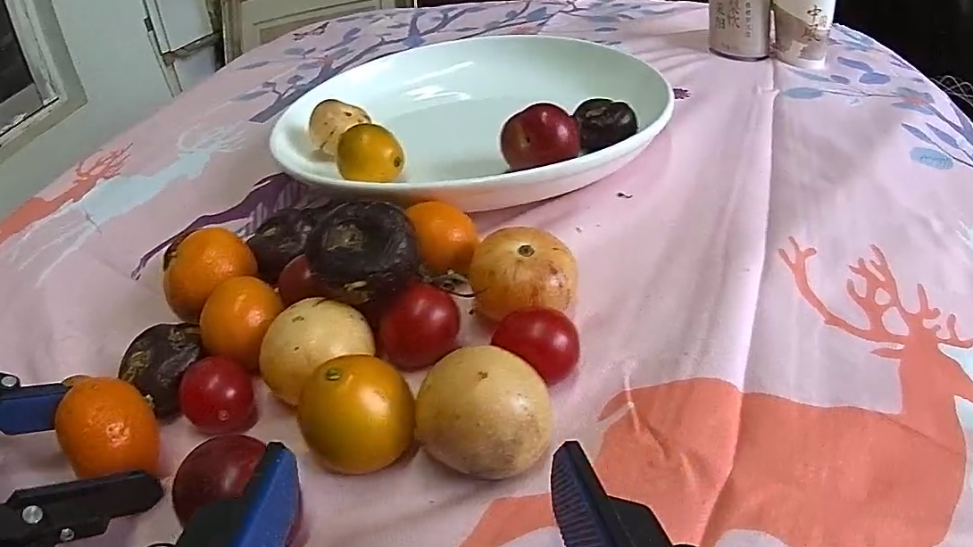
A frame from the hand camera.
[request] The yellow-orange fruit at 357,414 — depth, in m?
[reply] 0.158 m
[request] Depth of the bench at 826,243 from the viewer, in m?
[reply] 0.210 m
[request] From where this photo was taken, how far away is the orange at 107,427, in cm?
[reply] 16.4 cm
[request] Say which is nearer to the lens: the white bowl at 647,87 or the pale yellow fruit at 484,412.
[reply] The pale yellow fruit
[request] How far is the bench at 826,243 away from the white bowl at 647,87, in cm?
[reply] 16.2 cm
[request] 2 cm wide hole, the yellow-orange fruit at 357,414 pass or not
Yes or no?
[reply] No
